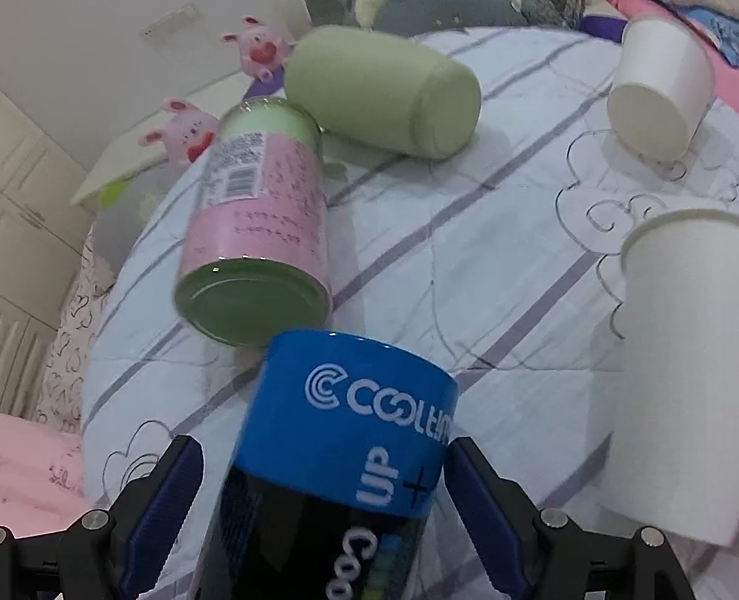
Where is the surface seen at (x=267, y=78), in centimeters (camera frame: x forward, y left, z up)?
(70.3, 19.8, 47.8)

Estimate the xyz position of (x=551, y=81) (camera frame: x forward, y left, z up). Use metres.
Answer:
(0.229, -0.138, 0.164)

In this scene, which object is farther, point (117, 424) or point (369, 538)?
point (117, 424)

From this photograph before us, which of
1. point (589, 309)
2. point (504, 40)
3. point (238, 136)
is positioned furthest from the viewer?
point (504, 40)

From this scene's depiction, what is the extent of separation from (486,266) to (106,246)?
116.9 centimetres

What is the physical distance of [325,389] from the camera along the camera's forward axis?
9.4 cm

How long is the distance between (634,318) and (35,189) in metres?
2.000

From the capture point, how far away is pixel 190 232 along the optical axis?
148 millimetres

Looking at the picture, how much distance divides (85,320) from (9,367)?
0.607 meters

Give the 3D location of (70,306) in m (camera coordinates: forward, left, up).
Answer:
(1.076, 1.059, 0.006)

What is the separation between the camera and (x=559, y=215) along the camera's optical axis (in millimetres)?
170

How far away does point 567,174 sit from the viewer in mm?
181

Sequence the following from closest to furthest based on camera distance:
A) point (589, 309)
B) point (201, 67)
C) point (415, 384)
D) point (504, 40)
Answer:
point (415, 384)
point (589, 309)
point (504, 40)
point (201, 67)

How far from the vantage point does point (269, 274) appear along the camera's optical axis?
0.444ft

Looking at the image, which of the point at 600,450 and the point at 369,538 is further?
the point at 600,450

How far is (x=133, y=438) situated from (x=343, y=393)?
0.509 feet

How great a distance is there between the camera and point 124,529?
6.0cm

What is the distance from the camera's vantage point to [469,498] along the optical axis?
9.4 centimetres

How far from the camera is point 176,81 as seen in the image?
44.03 inches

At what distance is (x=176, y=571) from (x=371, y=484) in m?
0.126

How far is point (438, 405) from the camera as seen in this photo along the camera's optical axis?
104 millimetres

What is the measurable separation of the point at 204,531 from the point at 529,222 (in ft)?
0.688

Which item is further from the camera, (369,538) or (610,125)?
(610,125)
